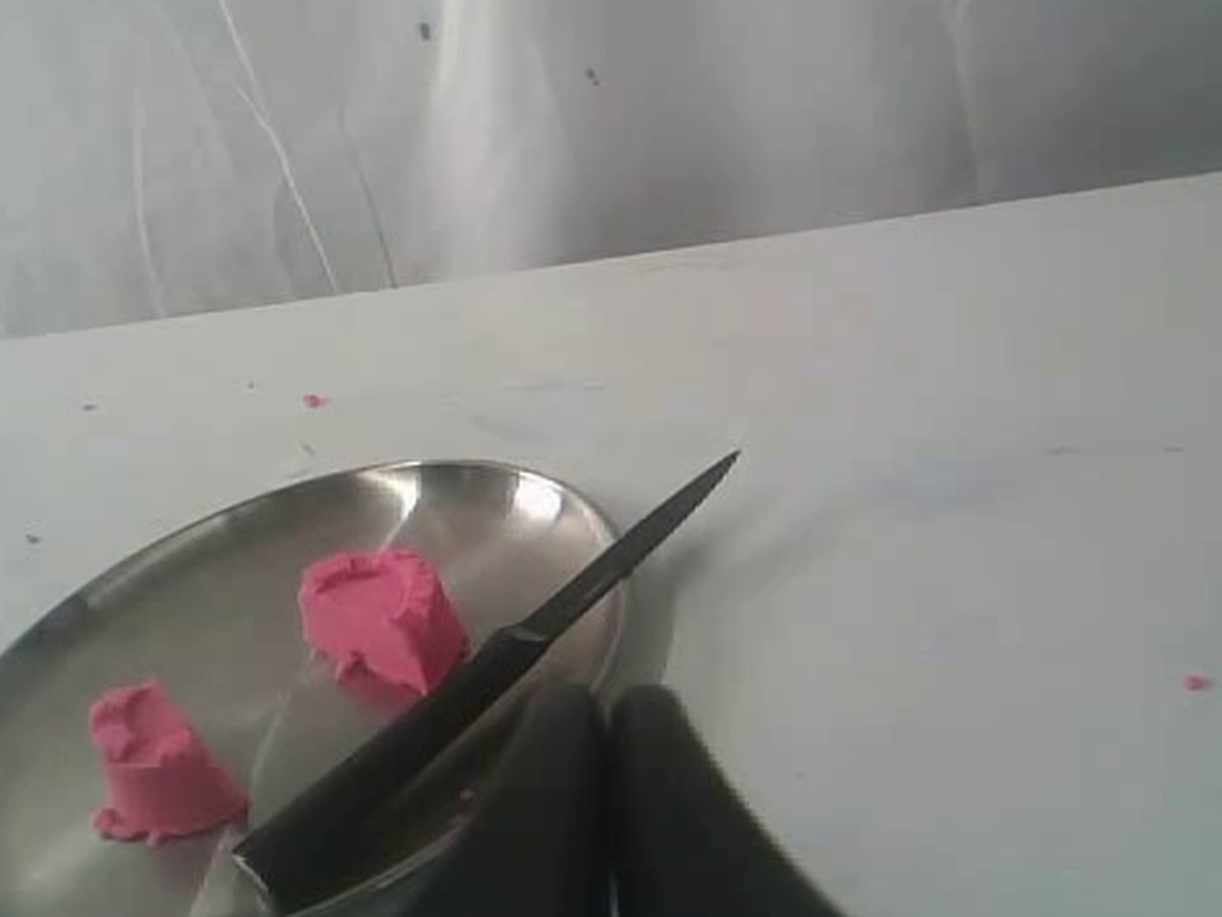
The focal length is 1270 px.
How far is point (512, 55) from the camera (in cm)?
81.5
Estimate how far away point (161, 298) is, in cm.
100.1
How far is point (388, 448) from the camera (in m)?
0.66
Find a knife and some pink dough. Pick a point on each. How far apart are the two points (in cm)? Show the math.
Knife: pixel (282, 853), depth ~ 35.6 cm
Pink dough: pixel (166, 783), depth ~ 41.5 cm
Offset in the image plane ~ 5.1 cm
Depth offset = 41.5 - 35.6 = 5.9 cm
Total distance = sqrt(offset in the image plane**2 + depth offset**2) = sqrt(5.1**2 + 5.9**2) = 7.8 cm
